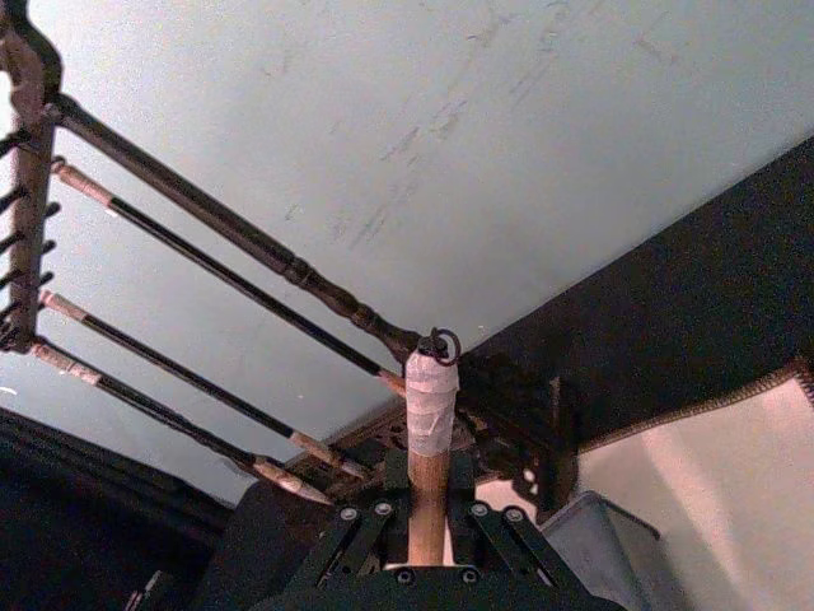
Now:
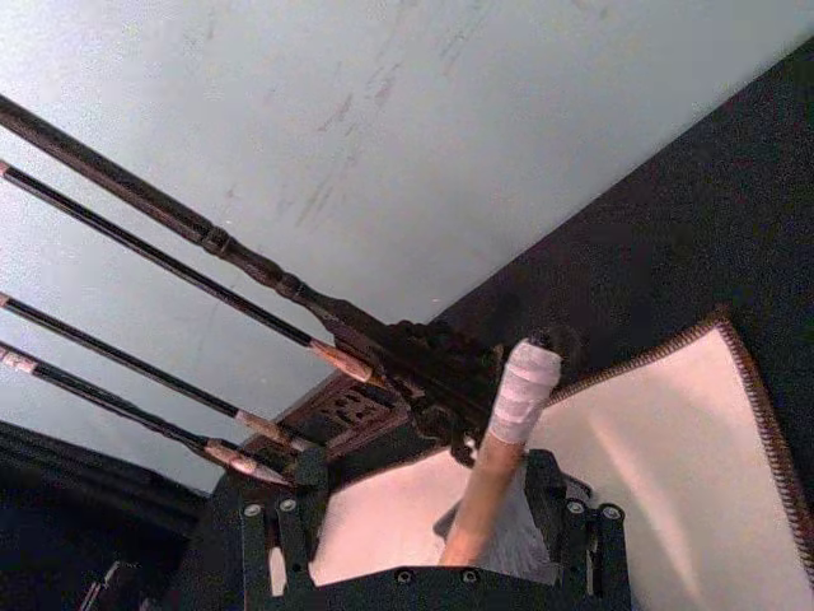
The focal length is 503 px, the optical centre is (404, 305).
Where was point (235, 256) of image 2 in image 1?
[315, 287]
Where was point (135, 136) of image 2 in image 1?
[201, 160]
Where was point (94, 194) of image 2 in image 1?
[156, 212]
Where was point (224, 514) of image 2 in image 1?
[253, 528]
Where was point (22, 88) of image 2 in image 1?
[100, 113]
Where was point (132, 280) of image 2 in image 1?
[183, 295]
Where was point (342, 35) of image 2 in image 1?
[413, 71]
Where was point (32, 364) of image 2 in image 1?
[96, 376]
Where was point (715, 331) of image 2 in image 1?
[793, 381]
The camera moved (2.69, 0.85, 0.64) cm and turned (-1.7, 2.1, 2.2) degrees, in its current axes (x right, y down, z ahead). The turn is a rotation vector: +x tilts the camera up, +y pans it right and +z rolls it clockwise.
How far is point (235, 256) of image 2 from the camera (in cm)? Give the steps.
Same point in image 1: (315, 287)
Lens distortion: small
With the camera's turn undone = (315, 287) rotated by (1.7, -2.1, -2.2) degrees = (295, 276)
Disparity in x = 295 - 235 = 60 px
Pixels from centre = 295 - 404 = -109 px
Depth = (focal length * move right - pixels from centre * move ahead) / disparity = (503 * 2.69 - (-109) * 0.64) / 60 = (1353.07 - (-69.76)) / 60 = 1422.83 / 60 = 23.7 cm
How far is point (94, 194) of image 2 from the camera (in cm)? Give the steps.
Same point in image 1: (156, 212)
Lens distortion: small
With the camera's turn undone = (156, 212) rotated by (1.7, -2.1, -2.2) degrees = (127, 205)
Disparity in x = 127 - 94 = 33 px
Pixels from centre = 127 - 404 = -277 px
Depth = (focal length * move right - pixels from centre * move ahead) / disparity = (503 * 2.69 - (-277) * 0.64) / 33 = (1353.07 - (-177.28)) / 33 = 1530.35 / 33 = 46.4 cm
